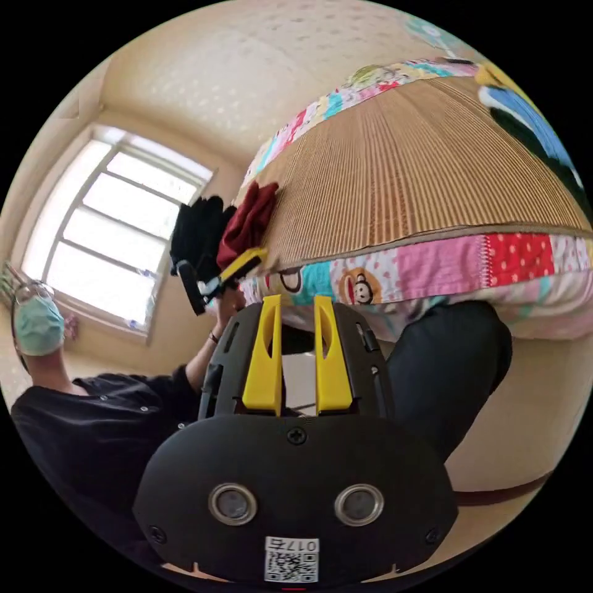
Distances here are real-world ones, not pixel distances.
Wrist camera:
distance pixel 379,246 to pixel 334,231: 4.1 inches
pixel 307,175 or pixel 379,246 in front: Pixel 379,246
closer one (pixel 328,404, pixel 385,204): Pixel 328,404
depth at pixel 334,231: 12.1 inches
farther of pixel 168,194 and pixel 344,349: Pixel 168,194
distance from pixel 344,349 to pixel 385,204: 10.7 inches
